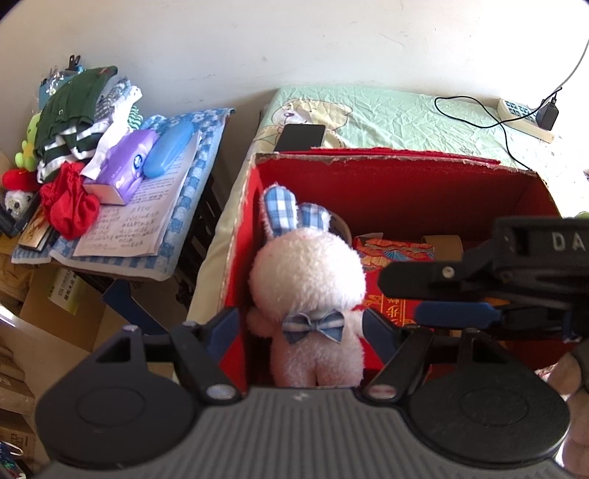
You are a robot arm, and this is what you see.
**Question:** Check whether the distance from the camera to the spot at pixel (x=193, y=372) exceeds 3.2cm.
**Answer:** Yes.

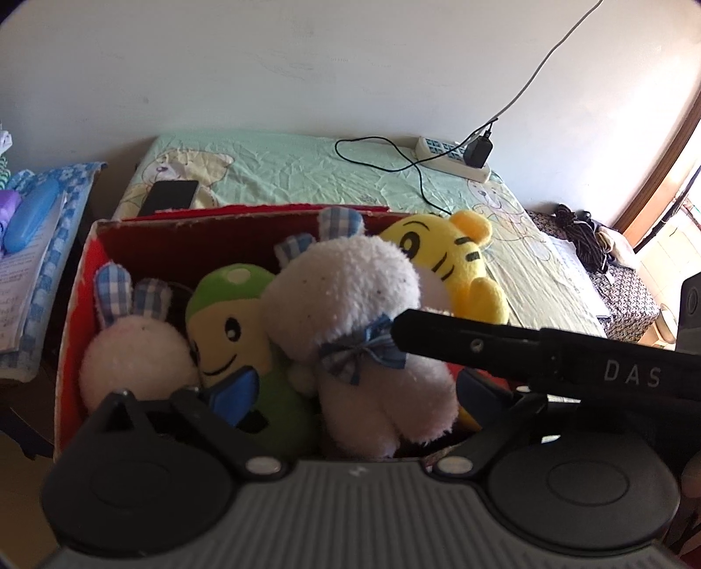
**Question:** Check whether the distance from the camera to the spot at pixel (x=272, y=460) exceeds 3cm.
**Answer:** Yes.

